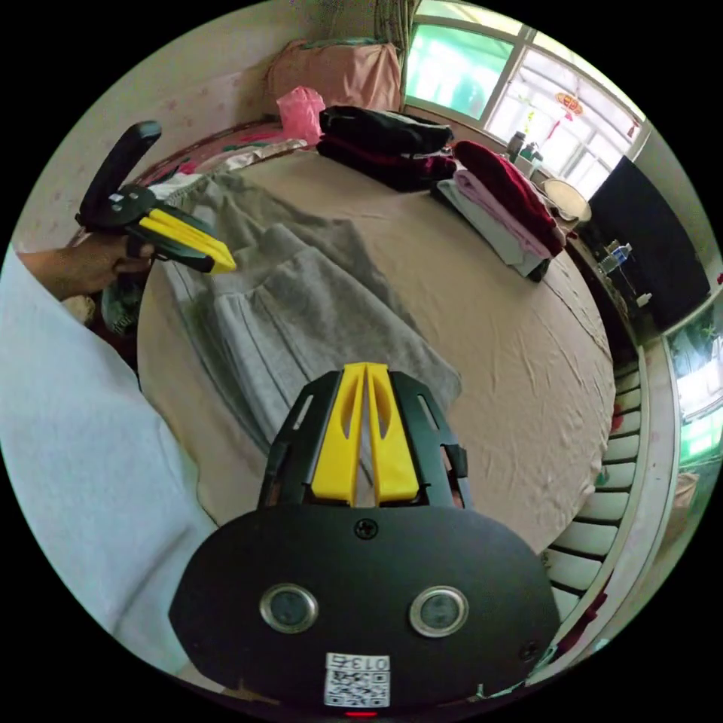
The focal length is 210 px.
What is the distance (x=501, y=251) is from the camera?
444 millimetres

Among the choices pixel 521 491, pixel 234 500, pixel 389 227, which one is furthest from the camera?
pixel 389 227

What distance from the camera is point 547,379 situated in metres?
0.36

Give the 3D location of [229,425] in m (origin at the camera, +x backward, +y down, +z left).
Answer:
(-0.243, 0.078, 0.179)

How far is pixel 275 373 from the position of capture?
0.26 metres

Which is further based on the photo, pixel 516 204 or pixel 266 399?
pixel 516 204

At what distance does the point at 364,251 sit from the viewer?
31.4 centimetres

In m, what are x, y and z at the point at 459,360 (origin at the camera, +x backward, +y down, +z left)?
(-0.333, -0.011, -0.161)

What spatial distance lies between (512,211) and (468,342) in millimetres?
411

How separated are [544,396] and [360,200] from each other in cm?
62.5

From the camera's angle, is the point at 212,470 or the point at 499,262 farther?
the point at 499,262

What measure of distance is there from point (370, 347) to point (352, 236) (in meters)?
0.21

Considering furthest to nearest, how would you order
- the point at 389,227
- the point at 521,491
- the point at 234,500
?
the point at 389,227 > the point at 521,491 > the point at 234,500

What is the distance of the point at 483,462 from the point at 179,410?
47.4cm

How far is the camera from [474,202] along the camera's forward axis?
42.7 centimetres

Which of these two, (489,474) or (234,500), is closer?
(234,500)

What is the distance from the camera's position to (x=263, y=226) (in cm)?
34.6

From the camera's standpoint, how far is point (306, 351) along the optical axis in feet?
0.91

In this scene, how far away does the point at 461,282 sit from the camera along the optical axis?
39.2cm

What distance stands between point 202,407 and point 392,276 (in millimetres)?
379

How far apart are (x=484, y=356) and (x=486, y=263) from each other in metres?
0.27

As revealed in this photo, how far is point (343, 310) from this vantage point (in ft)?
0.98

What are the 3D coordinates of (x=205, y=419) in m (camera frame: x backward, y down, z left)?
(-0.240, 0.072, 0.219)
